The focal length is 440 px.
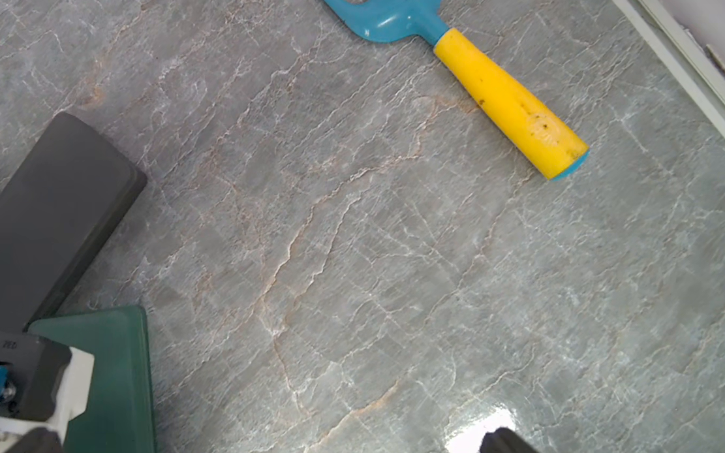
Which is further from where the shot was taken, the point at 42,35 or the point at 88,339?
the point at 42,35

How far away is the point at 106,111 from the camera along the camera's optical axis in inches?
10.79

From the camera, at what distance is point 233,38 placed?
0.934 ft

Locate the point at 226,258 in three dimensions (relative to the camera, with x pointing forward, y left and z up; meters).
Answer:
(0.272, 0.088, -0.019)

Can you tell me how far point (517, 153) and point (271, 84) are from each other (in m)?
0.157

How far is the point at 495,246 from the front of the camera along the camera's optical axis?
0.285 meters

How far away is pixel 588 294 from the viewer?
287 mm

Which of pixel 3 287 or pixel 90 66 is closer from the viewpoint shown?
pixel 3 287

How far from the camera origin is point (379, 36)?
28.5cm

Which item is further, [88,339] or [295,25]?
[295,25]

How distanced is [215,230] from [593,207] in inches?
8.88

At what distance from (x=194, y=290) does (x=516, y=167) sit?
21.0cm

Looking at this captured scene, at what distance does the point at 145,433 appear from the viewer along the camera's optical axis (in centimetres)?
24.1

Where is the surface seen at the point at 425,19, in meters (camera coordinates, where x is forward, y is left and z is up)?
(0.283, -0.036, 0.120)

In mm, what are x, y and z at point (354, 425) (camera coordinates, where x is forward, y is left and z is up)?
(270, 7, -109)

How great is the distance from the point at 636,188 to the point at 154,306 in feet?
0.974

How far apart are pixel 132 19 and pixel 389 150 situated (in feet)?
0.659

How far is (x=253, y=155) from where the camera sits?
27.9cm

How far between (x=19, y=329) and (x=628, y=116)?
15.20 inches

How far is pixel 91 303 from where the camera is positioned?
0.863 ft

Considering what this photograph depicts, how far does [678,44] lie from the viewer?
0.309m
